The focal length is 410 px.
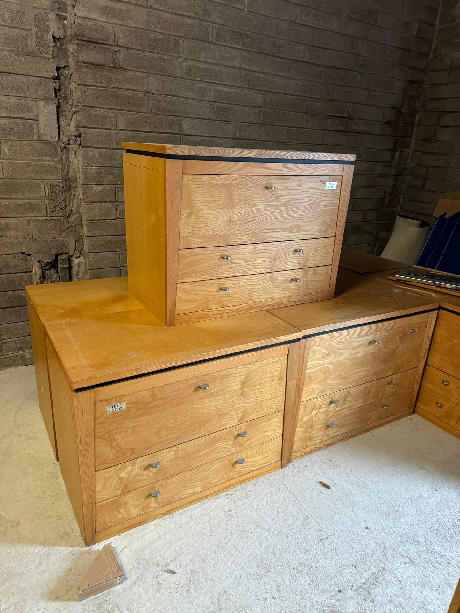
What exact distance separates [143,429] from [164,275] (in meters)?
0.55

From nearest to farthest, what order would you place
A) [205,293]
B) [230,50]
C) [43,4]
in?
[205,293]
[43,4]
[230,50]

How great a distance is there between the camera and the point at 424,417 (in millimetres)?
2258

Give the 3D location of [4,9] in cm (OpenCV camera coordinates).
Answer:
(-105, -139, 194)

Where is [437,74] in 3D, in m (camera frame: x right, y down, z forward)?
(1.77, -1.99, 3.55)

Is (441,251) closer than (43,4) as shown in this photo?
No

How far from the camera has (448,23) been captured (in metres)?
3.43

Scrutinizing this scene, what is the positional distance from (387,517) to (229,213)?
134cm

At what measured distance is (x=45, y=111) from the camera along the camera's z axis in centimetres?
215

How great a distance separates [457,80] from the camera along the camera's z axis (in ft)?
11.2

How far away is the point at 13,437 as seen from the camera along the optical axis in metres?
1.91

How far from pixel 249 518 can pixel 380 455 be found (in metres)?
0.74

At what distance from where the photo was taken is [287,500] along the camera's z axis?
1.67 m

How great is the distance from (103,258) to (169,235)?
119cm

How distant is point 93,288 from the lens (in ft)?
6.47

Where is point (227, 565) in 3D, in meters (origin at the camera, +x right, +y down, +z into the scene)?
(-0.01, 0.87, 1.39)

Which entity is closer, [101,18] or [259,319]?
[259,319]

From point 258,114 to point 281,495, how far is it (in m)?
2.40

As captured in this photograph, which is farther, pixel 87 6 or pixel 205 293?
pixel 87 6

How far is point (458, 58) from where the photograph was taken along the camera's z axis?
133 inches

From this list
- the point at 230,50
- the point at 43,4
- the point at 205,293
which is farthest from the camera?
the point at 230,50

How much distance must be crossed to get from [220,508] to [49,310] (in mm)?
1038

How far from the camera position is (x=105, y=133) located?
2328 millimetres
